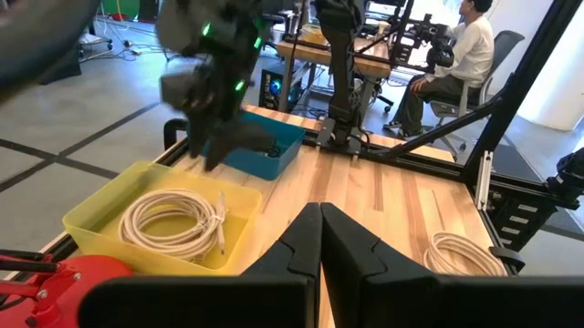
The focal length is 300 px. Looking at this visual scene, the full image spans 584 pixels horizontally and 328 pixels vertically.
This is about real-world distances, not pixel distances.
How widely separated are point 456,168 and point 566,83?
3.976 metres

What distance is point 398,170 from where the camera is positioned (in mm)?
807

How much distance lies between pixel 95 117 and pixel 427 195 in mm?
2684

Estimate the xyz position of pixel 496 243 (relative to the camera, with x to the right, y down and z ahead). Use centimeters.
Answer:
(42.6, 16.2, 61.5)

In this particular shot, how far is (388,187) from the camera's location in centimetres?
73.1

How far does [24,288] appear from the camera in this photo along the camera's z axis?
30.4 cm

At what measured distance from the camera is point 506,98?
0.676m

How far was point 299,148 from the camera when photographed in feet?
2.729

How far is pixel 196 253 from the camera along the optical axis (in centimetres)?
44.9

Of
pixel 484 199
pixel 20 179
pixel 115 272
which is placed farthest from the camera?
pixel 20 179

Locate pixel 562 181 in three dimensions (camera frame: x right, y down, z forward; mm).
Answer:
(701, 39, 763)

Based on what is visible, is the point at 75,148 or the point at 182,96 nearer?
the point at 182,96

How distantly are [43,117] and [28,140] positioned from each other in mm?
355

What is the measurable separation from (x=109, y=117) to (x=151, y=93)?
608mm

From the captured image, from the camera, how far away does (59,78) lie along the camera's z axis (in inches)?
117.11

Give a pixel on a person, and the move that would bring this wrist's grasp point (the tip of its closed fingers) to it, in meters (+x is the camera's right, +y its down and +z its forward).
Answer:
(465,46), offset (1.175, -0.855, 1.910)

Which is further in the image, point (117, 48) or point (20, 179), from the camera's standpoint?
point (117, 48)

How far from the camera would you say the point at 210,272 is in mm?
392
